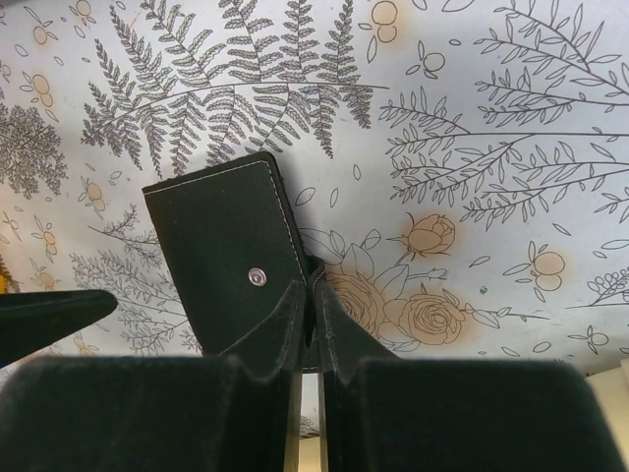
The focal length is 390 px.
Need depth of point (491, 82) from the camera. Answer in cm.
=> I'd say 13.0 cm.
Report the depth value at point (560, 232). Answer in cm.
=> It's roughly 13.9 cm from the lens.
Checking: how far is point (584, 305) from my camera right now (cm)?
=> Looks like 14.5 cm.
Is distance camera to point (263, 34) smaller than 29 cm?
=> yes
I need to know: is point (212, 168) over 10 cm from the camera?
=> yes
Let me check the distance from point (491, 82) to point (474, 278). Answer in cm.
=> Roughly 7.5 cm.
